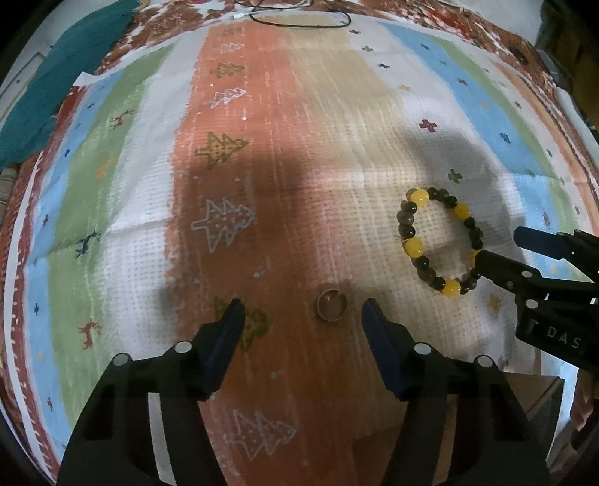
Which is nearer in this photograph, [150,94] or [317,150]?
[317,150]

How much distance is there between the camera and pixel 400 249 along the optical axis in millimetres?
143

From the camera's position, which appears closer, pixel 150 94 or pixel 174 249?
pixel 174 249

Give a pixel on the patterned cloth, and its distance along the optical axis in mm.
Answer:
(261, 111), 174 mm

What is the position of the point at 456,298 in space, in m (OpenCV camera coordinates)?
(0.109, 0.037, 0.134)

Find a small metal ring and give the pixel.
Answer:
[331, 305]

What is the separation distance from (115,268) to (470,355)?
0.271 meters

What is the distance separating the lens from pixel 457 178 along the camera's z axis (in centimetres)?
16.1

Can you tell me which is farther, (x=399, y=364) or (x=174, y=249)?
(x=174, y=249)

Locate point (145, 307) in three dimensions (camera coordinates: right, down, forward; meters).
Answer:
(-0.106, 0.041, 0.124)

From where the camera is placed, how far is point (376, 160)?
163mm

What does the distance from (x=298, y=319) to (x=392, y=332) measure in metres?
0.059

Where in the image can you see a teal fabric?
(56,82)

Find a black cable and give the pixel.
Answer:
(301,26)

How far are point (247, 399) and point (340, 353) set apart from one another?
61 millimetres

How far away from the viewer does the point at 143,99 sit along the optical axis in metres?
0.188

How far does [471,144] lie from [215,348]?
27.0cm

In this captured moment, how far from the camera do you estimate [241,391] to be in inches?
4.35

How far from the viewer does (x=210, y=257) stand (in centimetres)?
13.6

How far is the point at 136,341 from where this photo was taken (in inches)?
4.60

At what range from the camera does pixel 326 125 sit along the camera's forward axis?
0.171m
